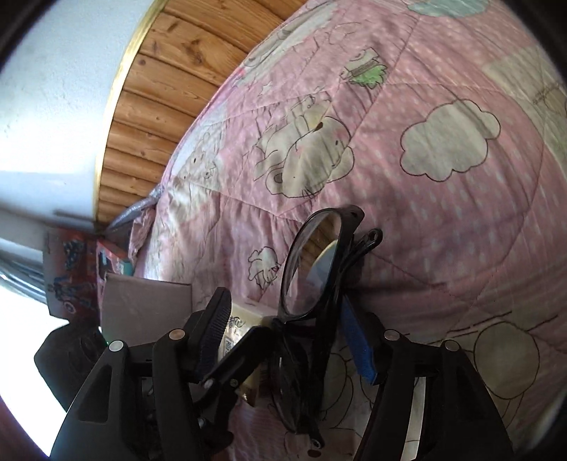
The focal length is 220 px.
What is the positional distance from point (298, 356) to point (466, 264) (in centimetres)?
9.5

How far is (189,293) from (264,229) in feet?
0.55

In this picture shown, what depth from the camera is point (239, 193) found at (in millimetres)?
224

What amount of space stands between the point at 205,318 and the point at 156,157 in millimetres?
549

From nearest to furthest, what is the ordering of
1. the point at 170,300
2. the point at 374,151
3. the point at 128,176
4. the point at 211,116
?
the point at 374,151
the point at 170,300
the point at 211,116
the point at 128,176

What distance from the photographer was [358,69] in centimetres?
13.6

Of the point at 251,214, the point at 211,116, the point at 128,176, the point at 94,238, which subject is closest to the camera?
the point at 251,214

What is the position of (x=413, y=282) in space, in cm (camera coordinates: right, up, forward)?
(6.3, -2.3, 8.9)

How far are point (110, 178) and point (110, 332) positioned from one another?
1.769 ft

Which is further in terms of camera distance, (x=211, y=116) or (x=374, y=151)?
(x=211, y=116)

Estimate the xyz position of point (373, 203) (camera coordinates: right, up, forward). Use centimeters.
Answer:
(5.2, 1.8, 11.4)

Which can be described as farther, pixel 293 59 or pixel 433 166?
pixel 293 59

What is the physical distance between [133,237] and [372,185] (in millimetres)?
701

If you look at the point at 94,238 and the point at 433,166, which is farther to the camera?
the point at 94,238

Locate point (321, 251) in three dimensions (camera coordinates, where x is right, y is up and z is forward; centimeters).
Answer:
(2.1, -0.9, 11.3)

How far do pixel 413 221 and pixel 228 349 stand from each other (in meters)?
0.15

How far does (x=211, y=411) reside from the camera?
0.245 feet

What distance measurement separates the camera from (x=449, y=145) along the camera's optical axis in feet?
0.27

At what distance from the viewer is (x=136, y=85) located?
28.6cm

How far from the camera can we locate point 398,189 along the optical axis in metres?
0.10

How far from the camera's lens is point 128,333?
0.627 feet

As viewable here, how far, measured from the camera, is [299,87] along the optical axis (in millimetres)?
188

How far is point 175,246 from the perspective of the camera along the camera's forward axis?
360mm
